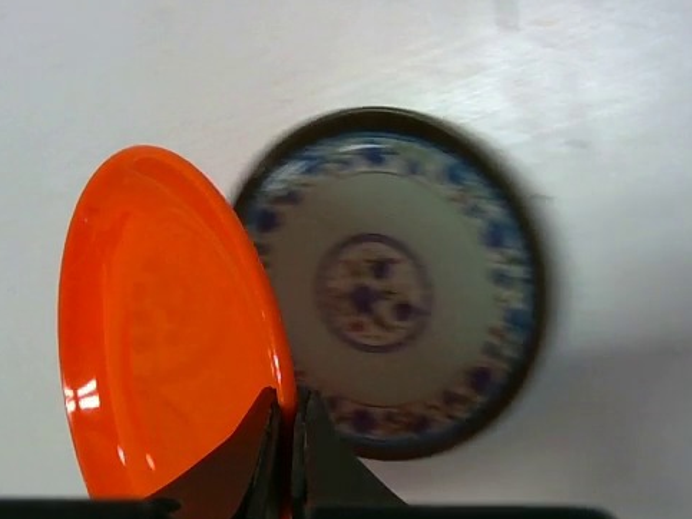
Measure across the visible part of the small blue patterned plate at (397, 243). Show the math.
Actual span ≈ 14.4 cm
Edge pixels: (344, 110), (467, 438)
Span in pixels = √((467 − 344)² + (438 − 110)²) = 350 px
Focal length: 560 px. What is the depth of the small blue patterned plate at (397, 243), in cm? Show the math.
Distance from the camera = focal length × actual span ÷ span in pixels = 560 × 14.4 ÷ 350 = 23.0 cm
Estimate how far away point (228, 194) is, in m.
0.275
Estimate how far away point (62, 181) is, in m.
0.321
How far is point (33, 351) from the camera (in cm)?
37.2
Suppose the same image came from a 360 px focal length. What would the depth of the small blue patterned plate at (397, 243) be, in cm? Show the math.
Distance from the camera = focal length × actual span ÷ span in pixels = 360 × 14.4 ÷ 350 = 14.8 cm
